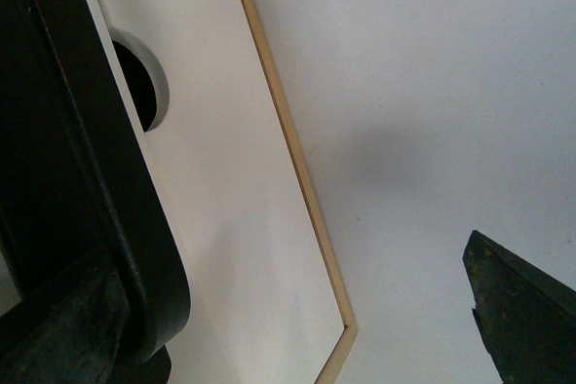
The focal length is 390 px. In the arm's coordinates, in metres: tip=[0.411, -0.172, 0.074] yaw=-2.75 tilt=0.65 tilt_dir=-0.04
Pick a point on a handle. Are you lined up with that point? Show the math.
Handle: at (41, 123)
Going straight down, the gripper lands at: (418, 154)
Gap right in the image ≈ -0.041 m
Gap up in the image ≈ 0.031 m
Image right, in the arm's axes = (cos(yaw), sin(yaw)) = (cos(-2.75), sin(-2.75)) = (-0.924, -0.382)
Image up, in the arm's axes = (-sin(yaw), cos(yaw)) = (0.382, -0.924)
Move = gap right * image right + gap up * image up = -0.041 * (-0.924, -0.382) + 0.031 * (0.382, -0.924) = (0.050, -0.013) m
Goal = tip + move = (0.411, -0.172) + (0.050, -0.013) = (0.461, -0.185) m
Distance to move = sqrt(0.050^2 + (-0.013)^2) = 0.052 m
Lined up (within 0.02 m)? 0.052 >= 0.02, so no
